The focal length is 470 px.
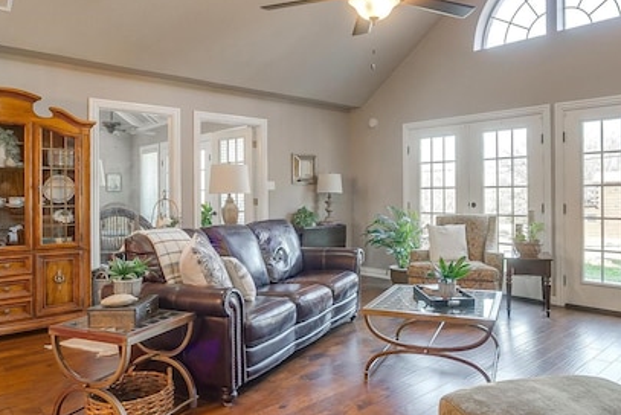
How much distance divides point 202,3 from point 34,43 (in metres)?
1.44

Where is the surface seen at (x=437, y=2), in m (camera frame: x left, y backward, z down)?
(-0.82, -2.92, -1.32)

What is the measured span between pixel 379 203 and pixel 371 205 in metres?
0.15

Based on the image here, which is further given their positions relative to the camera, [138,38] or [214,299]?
[138,38]

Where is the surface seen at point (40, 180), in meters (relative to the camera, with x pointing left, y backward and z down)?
(2.27, -4.24, -0.23)

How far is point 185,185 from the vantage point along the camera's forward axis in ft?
17.3

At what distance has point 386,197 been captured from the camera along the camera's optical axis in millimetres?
6451

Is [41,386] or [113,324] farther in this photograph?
[41,386]

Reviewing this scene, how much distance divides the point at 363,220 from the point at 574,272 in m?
2.95

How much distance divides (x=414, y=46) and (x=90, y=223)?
4274 millimetres

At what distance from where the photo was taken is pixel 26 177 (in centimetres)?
418

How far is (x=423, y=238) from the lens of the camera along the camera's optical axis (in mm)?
6121

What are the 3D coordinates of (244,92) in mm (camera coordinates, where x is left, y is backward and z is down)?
(774, -5767, -1402)

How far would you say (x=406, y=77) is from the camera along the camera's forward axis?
6.10 metres

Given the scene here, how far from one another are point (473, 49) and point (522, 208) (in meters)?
1.97

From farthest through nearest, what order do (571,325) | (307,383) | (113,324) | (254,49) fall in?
(254,49) → (571,325) → (307,383) → (113,324)

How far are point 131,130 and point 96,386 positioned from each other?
658 cm

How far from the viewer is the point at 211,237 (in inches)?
147

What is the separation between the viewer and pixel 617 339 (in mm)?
3612

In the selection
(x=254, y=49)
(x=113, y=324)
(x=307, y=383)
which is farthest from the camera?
(x=254, y=49)

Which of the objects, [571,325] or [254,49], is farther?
[254,49]

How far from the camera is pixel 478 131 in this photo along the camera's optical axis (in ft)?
17.6

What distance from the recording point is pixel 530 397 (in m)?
1.62
